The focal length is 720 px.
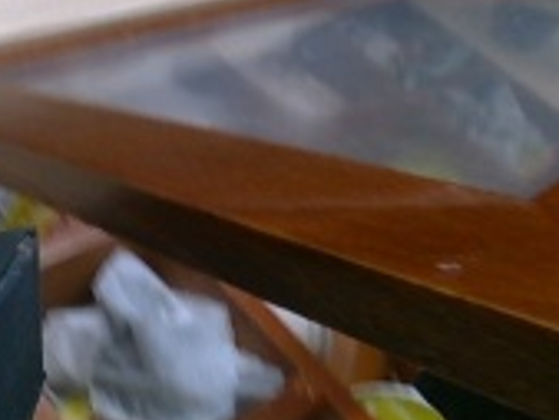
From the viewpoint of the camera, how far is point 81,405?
0.158 meters

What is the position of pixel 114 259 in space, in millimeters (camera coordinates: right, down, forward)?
(-44, 13, 186)

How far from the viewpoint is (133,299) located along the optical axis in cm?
18.0

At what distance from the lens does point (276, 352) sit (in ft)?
0.581

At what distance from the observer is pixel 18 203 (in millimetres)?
187

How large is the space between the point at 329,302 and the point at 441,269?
0.040 ft

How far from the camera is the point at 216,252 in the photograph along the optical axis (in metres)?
0.086

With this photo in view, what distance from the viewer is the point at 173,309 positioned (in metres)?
0.179

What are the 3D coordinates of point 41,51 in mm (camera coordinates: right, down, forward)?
(-76, -50, 222)

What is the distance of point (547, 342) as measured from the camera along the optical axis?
0.065 meters

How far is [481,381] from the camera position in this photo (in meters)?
0.070

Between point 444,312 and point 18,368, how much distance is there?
1.95 inches

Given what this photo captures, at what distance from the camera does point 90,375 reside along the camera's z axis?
16.3 centimetres

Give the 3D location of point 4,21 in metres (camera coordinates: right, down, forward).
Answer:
(-0.125, -0.086, 0.317)
